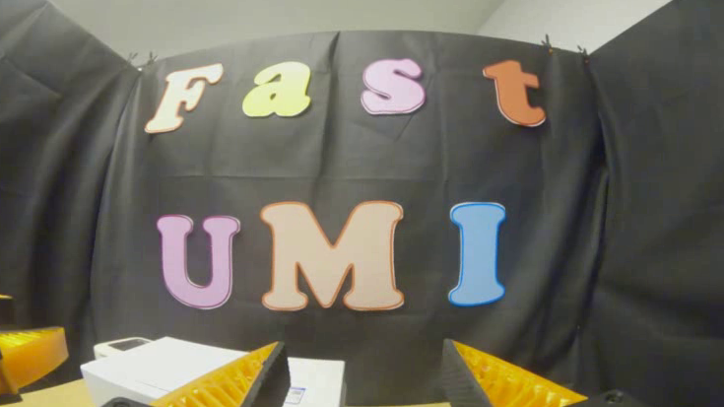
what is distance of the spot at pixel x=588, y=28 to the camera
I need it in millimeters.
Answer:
Depth: 864 millimeters.
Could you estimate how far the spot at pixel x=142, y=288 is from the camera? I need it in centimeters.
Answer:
76.0 centimeters.
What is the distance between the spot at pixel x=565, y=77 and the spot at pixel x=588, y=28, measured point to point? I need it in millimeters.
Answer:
About 398 millimeters.
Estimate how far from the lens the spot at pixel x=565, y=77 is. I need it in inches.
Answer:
Roughly 33.9 inches from the viewpoint.
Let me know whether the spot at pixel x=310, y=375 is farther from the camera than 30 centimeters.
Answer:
Yes
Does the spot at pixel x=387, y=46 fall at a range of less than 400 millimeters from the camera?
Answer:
No
